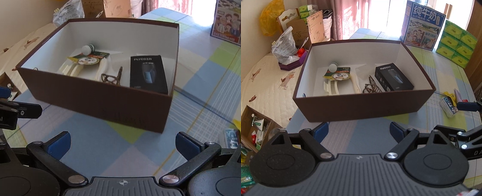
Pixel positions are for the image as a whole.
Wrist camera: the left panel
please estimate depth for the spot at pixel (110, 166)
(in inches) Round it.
11
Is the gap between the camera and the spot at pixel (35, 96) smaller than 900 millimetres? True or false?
true
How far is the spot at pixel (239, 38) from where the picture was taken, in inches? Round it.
17
